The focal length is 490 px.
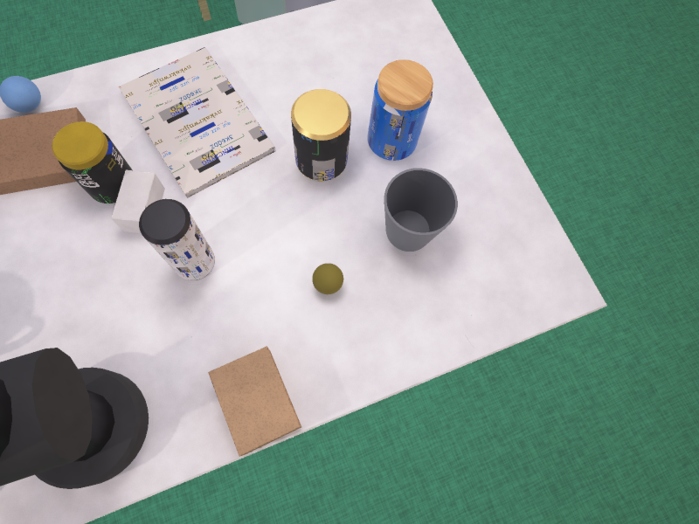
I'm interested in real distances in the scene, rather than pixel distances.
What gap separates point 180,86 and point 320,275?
1.184 ft

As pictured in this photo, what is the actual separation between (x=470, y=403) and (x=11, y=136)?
134.3 cm

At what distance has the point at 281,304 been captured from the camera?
0.626m

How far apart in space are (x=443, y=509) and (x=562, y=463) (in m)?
0.390

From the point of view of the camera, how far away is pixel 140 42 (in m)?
1.909

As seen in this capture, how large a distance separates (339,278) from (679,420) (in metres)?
1.480

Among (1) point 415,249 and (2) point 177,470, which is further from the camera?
(1) point 415,249

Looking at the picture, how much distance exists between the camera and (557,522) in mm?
1421

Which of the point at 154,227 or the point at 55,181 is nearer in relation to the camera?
the point at 154,227

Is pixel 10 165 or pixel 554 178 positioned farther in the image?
pixel 554 178

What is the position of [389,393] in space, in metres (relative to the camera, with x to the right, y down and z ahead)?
(0.048, 0.160, 0.596)

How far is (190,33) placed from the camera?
6.351 feet

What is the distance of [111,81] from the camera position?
2.374 ft

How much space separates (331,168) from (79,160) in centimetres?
30.2

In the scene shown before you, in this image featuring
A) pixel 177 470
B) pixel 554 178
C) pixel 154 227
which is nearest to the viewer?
pixel 154 227

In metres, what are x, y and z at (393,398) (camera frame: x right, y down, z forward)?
(0.137, 0.423, 1.513)

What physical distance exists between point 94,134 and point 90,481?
388 mm

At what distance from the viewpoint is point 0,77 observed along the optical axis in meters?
1.824

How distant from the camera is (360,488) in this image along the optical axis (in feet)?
4.673

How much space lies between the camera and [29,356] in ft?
1.293

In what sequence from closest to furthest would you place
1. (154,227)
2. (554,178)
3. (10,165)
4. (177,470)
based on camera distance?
(154,227) → (177,470) → (10,165) → (554,178)

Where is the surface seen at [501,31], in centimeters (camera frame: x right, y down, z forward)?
(63.0, -95.1, 202.1)

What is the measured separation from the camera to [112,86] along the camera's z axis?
721mm
